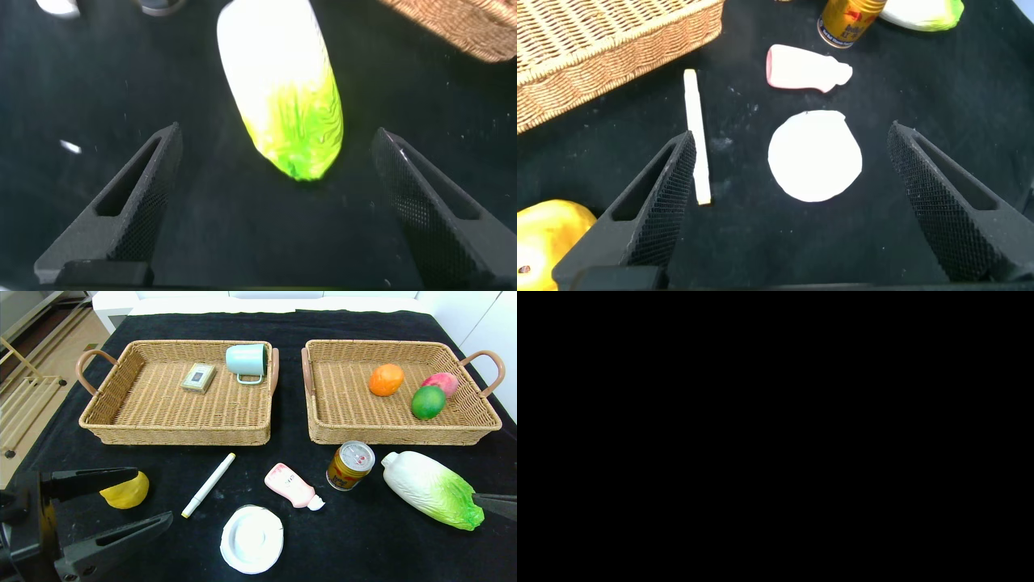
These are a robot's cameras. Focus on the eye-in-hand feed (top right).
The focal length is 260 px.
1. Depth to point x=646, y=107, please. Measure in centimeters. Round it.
28 centimeters
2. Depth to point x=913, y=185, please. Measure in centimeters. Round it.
10 centimeters
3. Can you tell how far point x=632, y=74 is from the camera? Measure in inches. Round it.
11 inches
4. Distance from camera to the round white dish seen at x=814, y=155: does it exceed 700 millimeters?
No
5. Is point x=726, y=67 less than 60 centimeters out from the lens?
Yes
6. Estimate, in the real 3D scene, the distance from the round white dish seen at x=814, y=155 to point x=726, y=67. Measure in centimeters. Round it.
15 centimeters
